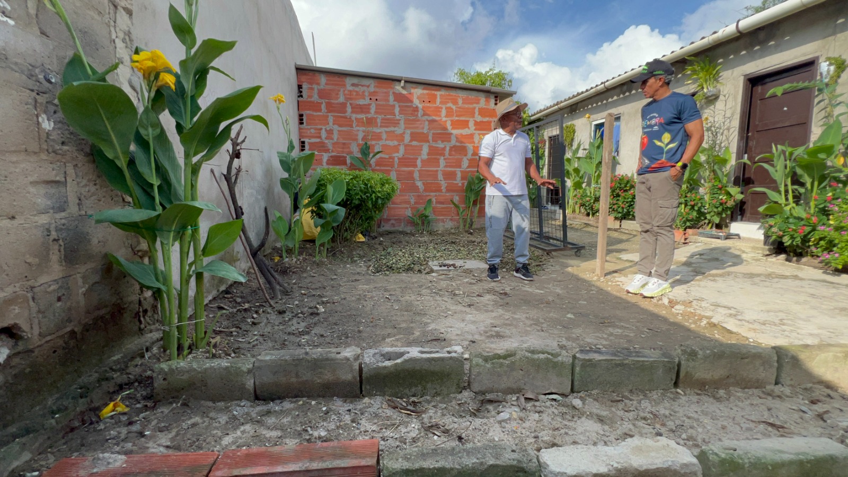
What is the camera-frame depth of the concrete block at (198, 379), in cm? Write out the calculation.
Edge pixels: (153, 380), (254, 379)
Real size across the line of sight ≈ 39.1 cm
Size in pixels = sqrt((254 - 153)^2 + (380 - 379)^2) = 101 px
Focal length ≈ 400 px
Distance from the camera = focal length * real size / size in pixels = 400 * 39.1 / 101 = 154.9 cm
